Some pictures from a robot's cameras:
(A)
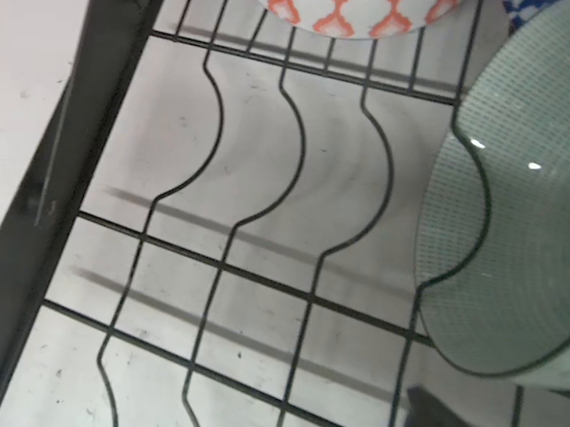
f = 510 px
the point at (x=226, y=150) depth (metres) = 0.243
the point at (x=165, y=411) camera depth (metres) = 0.217
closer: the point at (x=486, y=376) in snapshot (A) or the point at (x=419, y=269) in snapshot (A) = point at (x=486, y=376) in snapshot (A)
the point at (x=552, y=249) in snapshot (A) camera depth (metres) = 0.203
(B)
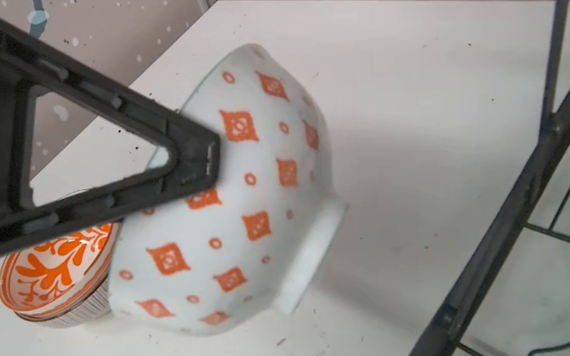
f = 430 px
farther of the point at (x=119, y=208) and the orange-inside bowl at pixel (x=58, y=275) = orange-inside bowl at pixel (x=58, y=275)
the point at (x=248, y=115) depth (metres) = 0.135
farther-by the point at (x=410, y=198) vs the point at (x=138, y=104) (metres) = 0.256
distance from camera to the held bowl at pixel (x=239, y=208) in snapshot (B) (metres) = 0.131
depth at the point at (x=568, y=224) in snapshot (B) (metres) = 0.324
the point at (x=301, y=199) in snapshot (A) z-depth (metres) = 0.240
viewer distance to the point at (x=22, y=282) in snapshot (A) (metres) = 0.173
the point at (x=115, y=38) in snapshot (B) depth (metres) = 0.668
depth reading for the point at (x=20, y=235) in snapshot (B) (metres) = 0.103
